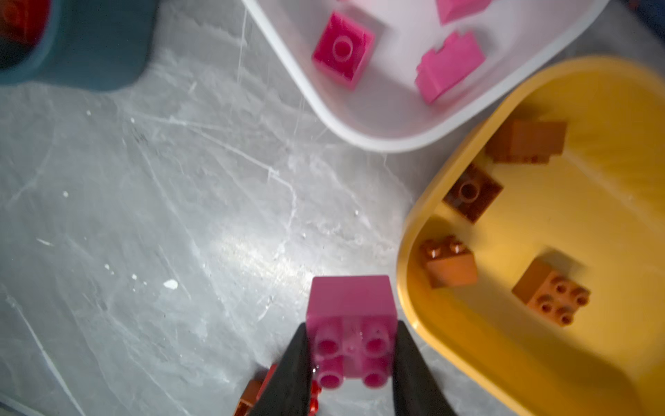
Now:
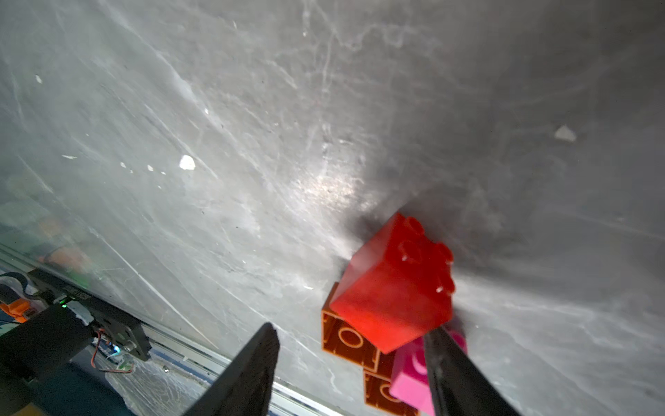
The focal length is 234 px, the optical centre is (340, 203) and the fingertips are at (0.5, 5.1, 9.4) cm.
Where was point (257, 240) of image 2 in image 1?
[201, 342]
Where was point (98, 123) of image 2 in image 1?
[104, 237]
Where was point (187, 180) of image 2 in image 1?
[164, 293]
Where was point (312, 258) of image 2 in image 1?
[237, 360]
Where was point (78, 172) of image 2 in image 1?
[47, 255]
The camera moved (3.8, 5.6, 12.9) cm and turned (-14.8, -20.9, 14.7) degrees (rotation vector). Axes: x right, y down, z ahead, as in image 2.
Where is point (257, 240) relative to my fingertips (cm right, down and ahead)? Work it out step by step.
Same point in image 1: (201, 342)
Lens distortion: small
Corrected for the turn = (201, 342) rotated by (14.8, 20.9, -14.7) degrees = (331, 274)
Shift in x = 331 − 257 = 74 px
Pixels from centre = 331 − 340 = -9 px
Depth = (focal length × move right − pixels from centre × move ahead) / shift = (234 × 3.8 − (-9) × 12.9) / 74 = (889.2 − (-116.1)) / 74 = 1005.3 / 74 = 13.6 cm
Right of the camera = (x − centre x) × depth / focal length = (257 − 340) × 13.6 / 234 = -4.8 cm
Down from the camera = (y − centre y) × depth / focal length = (240 − 203) × 13.6 / 234 = 2.2 cm
From the fingertips = (right, down, depth) − fingertips = (-4.8, 2.2, 13.6) − (0.5, 5.1, 9.4) = (-5.3, -2.9, 4.2) cm
Between the fingers? no
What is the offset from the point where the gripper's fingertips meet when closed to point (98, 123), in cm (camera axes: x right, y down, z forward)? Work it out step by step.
Same point in image 1: (104, 237)
Lens distortion: small
Corrected for the turn = (104, 237) rotated by (14.8, 20.9, -14.7) degrees = (242, 211)
Shift in x = 242 − 98 = 144 px
Pixels from centre = 242 − 340 = -98 px
Depth = (focal length × move right − pixels from centre × move ahead) / shift = (234 × 3.8 − (-98) × 12.9) / 144 = (889.2 − (-1264.2)) / 144 = 2153.4 / 144 = 15.0 cm
Right of the camera ≈ -15.6 cm
Down from the camera ≈ -4.7 cm
From the fingertips = (right, down, depth) − fingertips = (-15.6, -4.7, 15.0) − (0.5, 5.1, 9.4) = (-16.1, -9.8, 5.6) cm
Between the fingers? no
